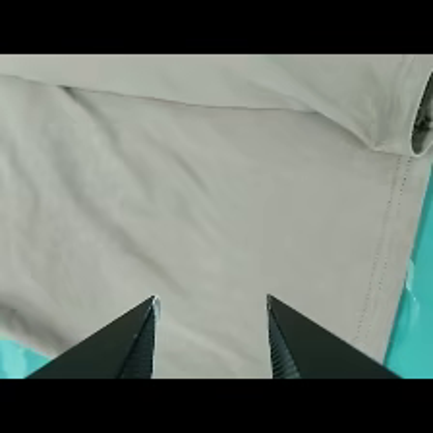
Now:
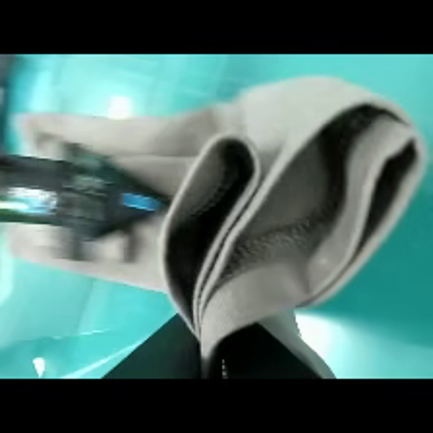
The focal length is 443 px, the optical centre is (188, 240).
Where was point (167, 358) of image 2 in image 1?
on the gripper
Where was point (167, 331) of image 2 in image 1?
on the gripper
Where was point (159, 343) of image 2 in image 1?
on the gripper
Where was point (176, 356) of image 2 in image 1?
on the gripper
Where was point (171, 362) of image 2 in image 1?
on the gripper
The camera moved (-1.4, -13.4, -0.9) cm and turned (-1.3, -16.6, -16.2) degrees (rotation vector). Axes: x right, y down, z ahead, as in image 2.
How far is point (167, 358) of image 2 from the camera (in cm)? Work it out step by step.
Match in image 1: it moves with the camera, so can't triangulate
Depth by eye ≈ 11.4 cm
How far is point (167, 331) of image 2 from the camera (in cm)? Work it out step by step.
Match in image 1: it moves with the camera, so can't triangulate
Depth by eye ≈ 13.3 cm
